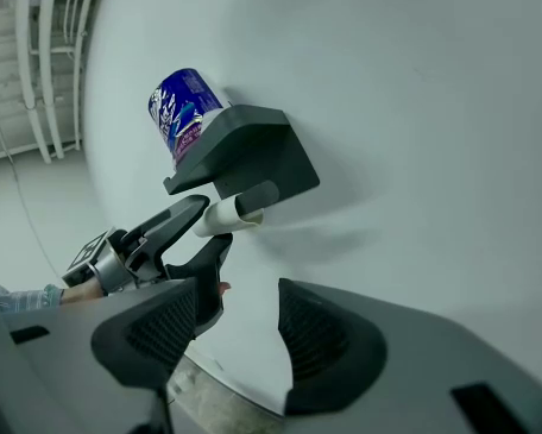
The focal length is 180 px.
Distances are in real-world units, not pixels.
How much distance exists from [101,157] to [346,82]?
1.305 m

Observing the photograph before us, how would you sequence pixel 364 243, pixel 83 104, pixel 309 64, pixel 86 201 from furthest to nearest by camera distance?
pixel 86 201, pixel 83 104, pixel 364 243, pixel 309 64

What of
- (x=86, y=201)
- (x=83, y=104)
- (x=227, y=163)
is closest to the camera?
(x=227, y=163)

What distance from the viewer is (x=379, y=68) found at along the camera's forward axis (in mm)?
122

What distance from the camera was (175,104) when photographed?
153 mm

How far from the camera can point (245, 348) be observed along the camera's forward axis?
0.490 meters

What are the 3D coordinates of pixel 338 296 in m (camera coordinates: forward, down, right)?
(0.073, 0.033, 0.028)

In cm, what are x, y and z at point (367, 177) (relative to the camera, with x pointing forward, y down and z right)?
(17.4, -3.7, 9.9)

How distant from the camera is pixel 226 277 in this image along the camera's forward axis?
0.388 meters

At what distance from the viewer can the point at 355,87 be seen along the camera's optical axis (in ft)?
0.464

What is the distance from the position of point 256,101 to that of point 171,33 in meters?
0.260

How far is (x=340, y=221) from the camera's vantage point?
209 millimetres

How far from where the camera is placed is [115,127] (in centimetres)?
48.9

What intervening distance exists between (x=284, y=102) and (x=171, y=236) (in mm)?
193

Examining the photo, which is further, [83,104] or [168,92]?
[83,104]

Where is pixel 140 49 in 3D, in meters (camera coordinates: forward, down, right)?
(0.257, -0.420, -0.314)

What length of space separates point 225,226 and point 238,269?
0.628 feet

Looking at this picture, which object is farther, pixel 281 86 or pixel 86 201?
pixel 86 201

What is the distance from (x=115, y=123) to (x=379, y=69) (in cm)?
81.8

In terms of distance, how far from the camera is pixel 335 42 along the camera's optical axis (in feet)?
0.416

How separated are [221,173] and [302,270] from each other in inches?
7.60

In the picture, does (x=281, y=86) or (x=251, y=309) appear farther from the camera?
(x=251, y=309)

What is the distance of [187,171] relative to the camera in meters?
0.176
